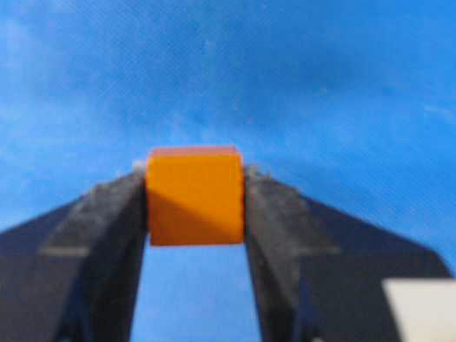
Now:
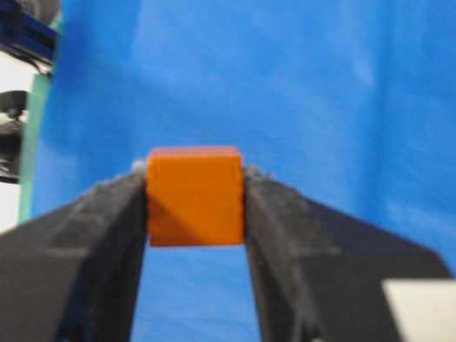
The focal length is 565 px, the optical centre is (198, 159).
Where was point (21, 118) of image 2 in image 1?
out of view
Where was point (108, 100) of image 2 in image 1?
out of view
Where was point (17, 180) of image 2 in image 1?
out of view
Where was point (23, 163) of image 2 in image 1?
out of view
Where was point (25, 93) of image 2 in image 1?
out of view
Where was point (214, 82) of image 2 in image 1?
out of view
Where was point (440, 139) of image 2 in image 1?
[39, 90]
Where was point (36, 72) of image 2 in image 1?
out of view
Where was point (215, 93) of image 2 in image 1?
out of view
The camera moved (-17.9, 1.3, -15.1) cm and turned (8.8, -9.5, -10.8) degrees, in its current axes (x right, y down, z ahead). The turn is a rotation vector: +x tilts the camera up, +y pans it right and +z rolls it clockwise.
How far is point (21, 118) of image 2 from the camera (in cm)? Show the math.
Same point in image 1: out of view, so can't triangulate
Depth ~ 43.9 cm
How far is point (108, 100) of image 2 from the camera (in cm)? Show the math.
Same point in image 1: out of view, so can't triangulate
Depth ~ 40.3 cm
